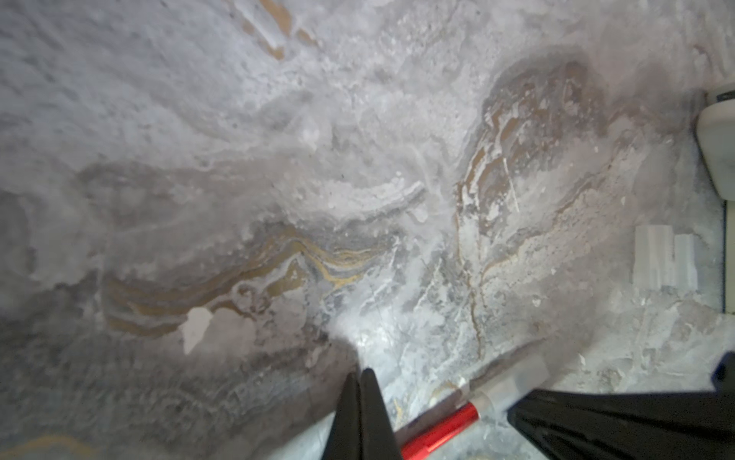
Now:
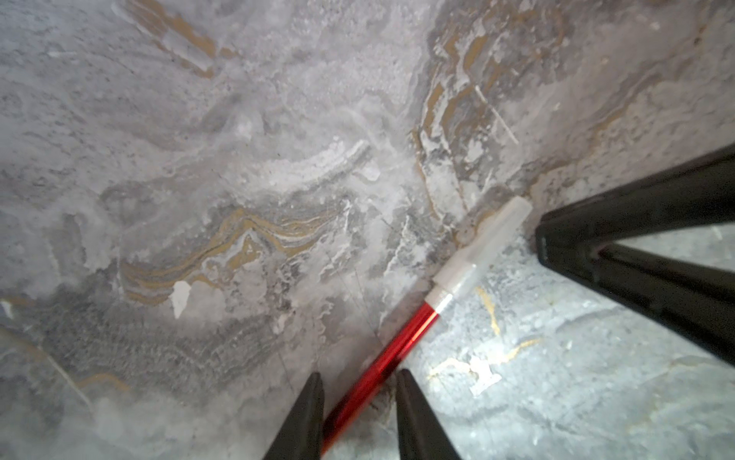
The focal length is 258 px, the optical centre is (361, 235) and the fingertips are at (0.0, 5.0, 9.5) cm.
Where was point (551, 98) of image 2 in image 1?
[542, 182]
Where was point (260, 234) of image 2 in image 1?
[309, 260]
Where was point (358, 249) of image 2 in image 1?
[397, 285]
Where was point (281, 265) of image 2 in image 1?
[325, 295]
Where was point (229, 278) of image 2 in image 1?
[265, 306]
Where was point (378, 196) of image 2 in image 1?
[422, 238]
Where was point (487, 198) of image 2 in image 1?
[493, 252]
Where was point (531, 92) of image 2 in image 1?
[533, 174]
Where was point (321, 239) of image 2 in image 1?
[368, 272]
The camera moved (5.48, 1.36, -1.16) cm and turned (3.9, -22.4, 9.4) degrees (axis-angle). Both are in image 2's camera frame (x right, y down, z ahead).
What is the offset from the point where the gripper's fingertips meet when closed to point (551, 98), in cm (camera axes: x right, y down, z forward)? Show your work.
In image 1: (542, 182)
Lens distortion: small
Corrected for the turn = (542, 182) rotated by (-3.9, 22.4, -9.4) degrees = (738, 126)
Disparity in x = 738 − 551 = 187 px
Pixels from centre = 738 − 361 = 377 px
Depth = (focal length × move right − pixels from centre × move ahead) / disparity = (258 × 5.48 − 377 × (-1.16)) / 187 = (1413.84 − (-437.32)) / 187 = 1851.16 / 187 = 9.9 cm
Right of the camera ≈ 7.3 cm
Down from the camera ≈ -4.9 cm
From the fingertips = (right, down, depth) − fingertips = (7.3, -4.9, 9.9) − (0.0, 5.0, 9.5) = (7.3, -9.9, 0.4) cm
Would closing now pinch that exact spot? no
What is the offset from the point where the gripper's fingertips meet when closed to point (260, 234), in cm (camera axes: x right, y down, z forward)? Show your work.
In image 1: (309, 260)
Lens distortion: small
Corrected for the turn = (309, 260) rotated by (-3.9, 22.4, -9.4) degrees = (417, 278)
Disparity in x = 417 − 260 = 157 px
Pixels from centre = 417 − 361 = 56 px
Depth = (focal length × move right − pixels from centre × move ahead) / disparity = (258 × 5.48 − 56 × (-1.16)) / 157 = (1413.84 − (-64.96)) / 157 = 1478.8 / 157 = 9.4 cm
Right of the camera = (x − centre x) × depth / focal length = (260 − 361) × 9.4 / 258 = -3.7 cm
Down from the camera = (y − centre y) × depth / focal length = (234 − 235) × 9.4 / 258 = 0.0 cm
From the fingertips = (right, down, depth) − fingertips = (-3.7, 0.0, 9.4) − (0.0, 5.0, 9.5) = (-3.7, -5.0, -0.1) cm
Would closing now pinch that exact spot? no
